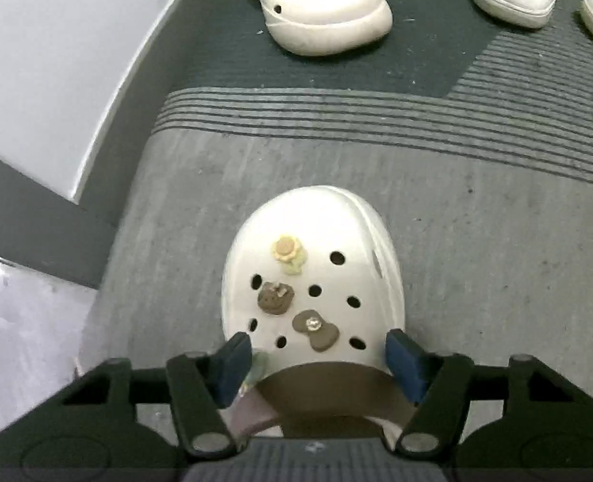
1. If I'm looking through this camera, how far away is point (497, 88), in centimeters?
That's 26.9 centimeters.
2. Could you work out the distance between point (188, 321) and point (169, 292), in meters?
Around 0.032 meters, point to point.
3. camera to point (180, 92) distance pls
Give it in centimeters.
The depth is 35.7 centimeters.
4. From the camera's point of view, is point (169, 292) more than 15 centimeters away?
Yes
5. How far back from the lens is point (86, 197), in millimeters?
Looks like 274 millimeters.
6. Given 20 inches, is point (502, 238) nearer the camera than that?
Yes
